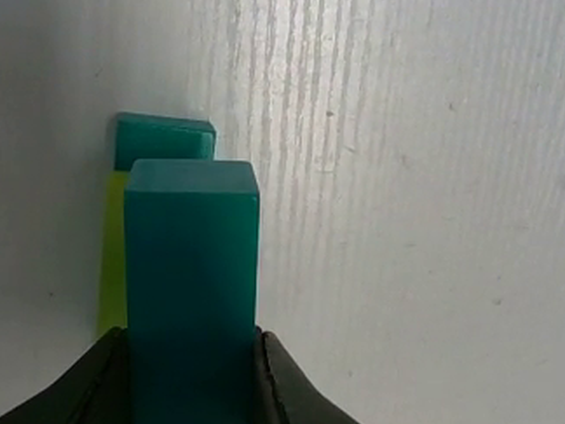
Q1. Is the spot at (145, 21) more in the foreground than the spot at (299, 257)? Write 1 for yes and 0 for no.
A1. 1

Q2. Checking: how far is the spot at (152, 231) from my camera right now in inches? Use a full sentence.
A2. From the lens, the spot at (152, 231) is about 4.9 in away.

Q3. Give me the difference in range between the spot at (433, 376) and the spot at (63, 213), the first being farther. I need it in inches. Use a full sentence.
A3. The front-to-back separation from the spot at (63, 213) back to the spot at (433, 376) is 1.5 in.

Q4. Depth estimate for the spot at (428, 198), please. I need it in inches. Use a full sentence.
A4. The distance from the camera to the spot at (428, 198) comes out to 8.0 in.

